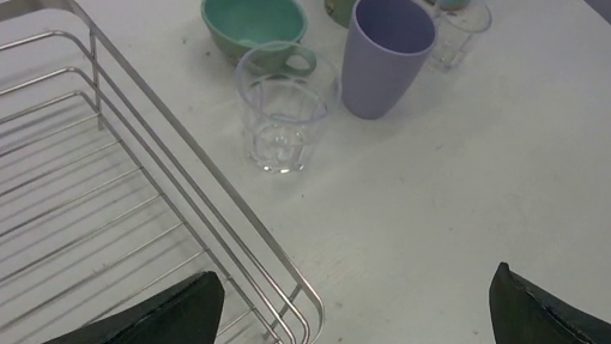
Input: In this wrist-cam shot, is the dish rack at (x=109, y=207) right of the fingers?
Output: No.
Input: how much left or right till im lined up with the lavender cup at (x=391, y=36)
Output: Right: 2.5 centimeters.
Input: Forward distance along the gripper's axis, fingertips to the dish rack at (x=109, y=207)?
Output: 18.4 centimeters.
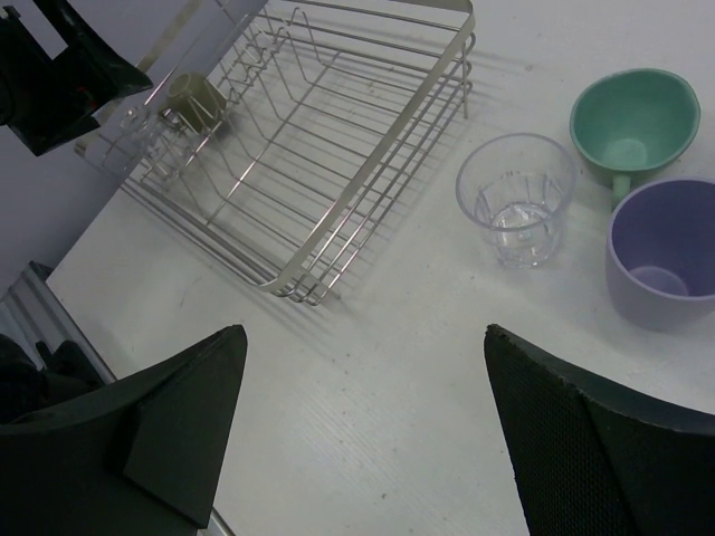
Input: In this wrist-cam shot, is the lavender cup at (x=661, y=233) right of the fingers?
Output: Yes.
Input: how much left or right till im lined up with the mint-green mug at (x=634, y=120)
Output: Right: 22.4 centimeters.
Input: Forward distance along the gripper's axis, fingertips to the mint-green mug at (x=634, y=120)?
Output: 25.0 centimeters.
